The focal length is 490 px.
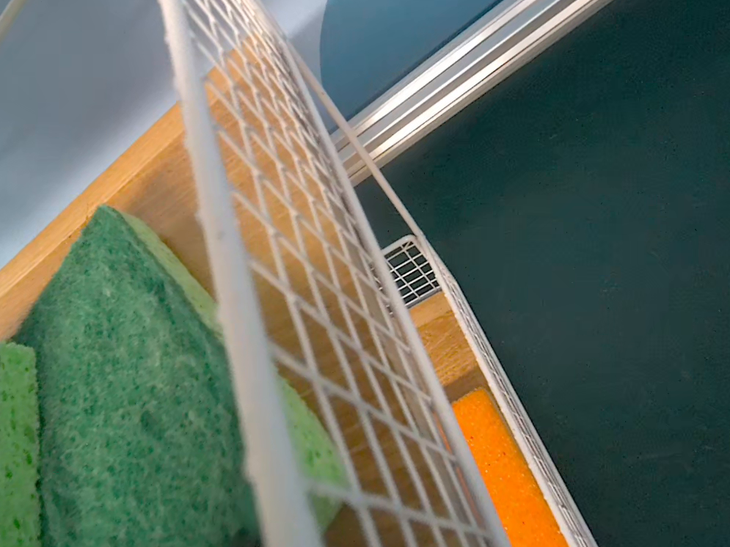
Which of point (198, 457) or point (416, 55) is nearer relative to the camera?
point (198, 457)

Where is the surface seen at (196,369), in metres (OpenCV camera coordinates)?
(-0.043, 0.023, 0.120)

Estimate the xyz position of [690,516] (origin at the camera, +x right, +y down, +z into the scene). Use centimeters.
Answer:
(15.9, 11.7, 29.8)

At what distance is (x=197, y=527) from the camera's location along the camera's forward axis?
0.104m

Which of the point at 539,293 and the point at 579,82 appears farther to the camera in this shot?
the point at 579,82

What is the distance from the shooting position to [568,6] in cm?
37.0

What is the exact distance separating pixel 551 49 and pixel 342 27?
0.186 meters

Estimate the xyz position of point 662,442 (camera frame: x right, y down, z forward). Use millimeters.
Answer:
(155, 87, 315)

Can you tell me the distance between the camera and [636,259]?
1.173ft

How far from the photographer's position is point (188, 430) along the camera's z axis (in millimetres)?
114

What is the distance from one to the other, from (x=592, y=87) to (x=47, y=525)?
42.9 cm

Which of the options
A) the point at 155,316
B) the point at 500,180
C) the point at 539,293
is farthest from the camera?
the point at 500,180

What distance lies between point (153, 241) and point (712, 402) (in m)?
0.304

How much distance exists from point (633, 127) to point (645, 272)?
0.328 feet

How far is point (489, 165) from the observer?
0.420m

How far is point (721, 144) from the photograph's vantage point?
14.43 inches

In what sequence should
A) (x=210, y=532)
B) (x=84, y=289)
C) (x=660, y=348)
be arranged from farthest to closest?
(x=660, y=348) → (x=84, y=289) → (x=210, y=532)

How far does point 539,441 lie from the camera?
322mm

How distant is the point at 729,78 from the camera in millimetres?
381

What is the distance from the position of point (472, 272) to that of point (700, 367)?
13.4 cm

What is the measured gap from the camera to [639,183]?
14.74 inches

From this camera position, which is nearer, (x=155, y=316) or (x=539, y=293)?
(x=155, y=316)

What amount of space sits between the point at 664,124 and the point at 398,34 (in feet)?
0.599
